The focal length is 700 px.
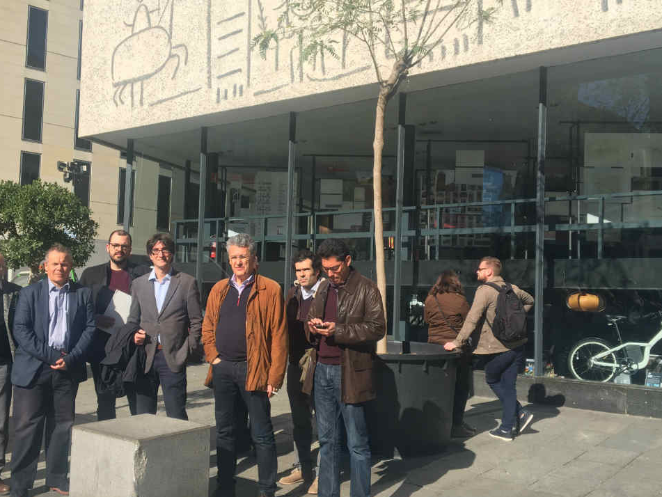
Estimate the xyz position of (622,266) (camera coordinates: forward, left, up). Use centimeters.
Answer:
(870, -353, -23)

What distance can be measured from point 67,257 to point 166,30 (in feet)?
25.5

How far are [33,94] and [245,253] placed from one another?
101 ft

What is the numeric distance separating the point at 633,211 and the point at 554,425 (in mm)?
2976

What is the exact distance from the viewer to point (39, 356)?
16.9ft

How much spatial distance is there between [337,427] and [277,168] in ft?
27.5

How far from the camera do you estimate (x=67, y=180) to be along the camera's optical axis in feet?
88.8

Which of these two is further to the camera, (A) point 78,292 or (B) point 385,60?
(B) point 385,60

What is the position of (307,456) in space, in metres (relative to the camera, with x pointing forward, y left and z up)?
(5.44, 0.19, -1.62)

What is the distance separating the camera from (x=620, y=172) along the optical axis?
360 inches

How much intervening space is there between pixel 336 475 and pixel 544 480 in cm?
193

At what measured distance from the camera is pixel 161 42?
12217mm

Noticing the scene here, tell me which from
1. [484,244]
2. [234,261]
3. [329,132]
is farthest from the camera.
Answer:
[329,132]

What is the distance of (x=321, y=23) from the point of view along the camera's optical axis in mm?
7521

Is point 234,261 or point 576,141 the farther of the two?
point 576,141

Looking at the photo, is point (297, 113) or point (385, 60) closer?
point (385, 60)

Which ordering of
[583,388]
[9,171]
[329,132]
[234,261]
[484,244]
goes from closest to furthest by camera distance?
[234,261], [583,388], [484,244], [329,132], [9,171]

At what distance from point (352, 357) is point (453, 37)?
5702 millimetres

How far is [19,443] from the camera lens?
5121mm

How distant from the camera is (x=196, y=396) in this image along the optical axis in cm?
943

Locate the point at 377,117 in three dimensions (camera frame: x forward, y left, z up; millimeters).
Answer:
(6554, -427, 1212)

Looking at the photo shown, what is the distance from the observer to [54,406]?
17.5 ft

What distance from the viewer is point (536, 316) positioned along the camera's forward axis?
899 centimetres
